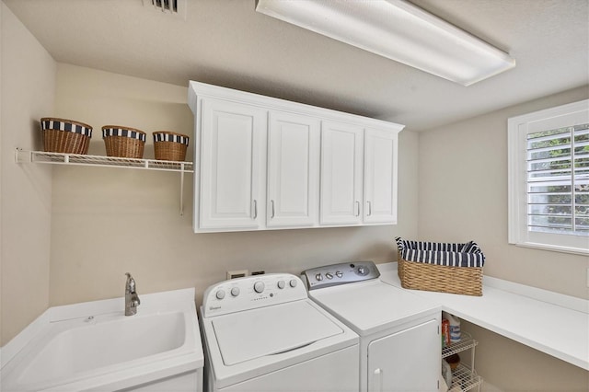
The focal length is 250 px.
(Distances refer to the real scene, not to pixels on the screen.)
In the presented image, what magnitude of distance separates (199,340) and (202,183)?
821mm

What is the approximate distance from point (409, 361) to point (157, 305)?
5.36 ft

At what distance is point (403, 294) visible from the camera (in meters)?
1.95

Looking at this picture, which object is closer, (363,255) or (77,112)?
(77,112)

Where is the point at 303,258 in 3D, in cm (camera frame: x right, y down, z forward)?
(7, 53, 212)

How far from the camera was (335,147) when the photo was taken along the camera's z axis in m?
1.87

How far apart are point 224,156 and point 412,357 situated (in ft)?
5.68

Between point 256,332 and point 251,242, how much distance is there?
69 cm

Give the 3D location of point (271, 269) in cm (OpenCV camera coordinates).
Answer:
(-18, 59, 200)

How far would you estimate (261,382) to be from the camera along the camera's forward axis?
1.13m

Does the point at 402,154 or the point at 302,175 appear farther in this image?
the point at 402,154

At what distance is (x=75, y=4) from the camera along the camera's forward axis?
1009mm

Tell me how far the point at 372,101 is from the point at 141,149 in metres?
1.64

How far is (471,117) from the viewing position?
2.26 meters

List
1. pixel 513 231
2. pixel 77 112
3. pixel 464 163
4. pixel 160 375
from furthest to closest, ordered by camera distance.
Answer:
pixel 464 163 > pixel 513 231 > pixel 77 112 > pixel 160 375

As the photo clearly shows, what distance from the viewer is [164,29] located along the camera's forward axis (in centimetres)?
115

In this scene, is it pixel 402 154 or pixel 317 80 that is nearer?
pixel 317 80

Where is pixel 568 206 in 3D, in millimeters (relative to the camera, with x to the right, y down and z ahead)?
(1862, 72, 1697)

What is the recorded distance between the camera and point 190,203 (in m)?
1.73

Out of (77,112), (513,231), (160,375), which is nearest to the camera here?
(160,375)

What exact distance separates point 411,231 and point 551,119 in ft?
4.82

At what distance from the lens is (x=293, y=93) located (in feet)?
5.98

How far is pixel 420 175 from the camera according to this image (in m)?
2.78
